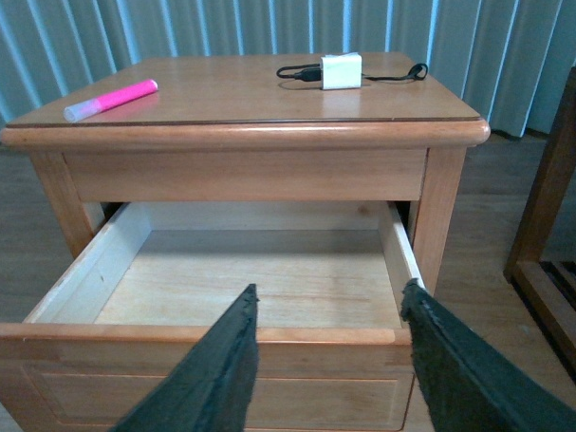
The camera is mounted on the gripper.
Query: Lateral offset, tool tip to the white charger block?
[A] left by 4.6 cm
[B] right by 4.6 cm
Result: [B]
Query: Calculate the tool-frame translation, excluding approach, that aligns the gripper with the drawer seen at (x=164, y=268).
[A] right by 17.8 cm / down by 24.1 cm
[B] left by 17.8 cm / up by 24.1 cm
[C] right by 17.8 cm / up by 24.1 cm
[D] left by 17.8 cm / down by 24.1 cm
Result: [D]
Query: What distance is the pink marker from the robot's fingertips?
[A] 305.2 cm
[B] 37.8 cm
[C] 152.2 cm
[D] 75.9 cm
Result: [B]
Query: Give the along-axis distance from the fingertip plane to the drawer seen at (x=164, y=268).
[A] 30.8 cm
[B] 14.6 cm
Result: [A]
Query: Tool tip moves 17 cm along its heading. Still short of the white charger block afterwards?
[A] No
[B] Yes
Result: [B]
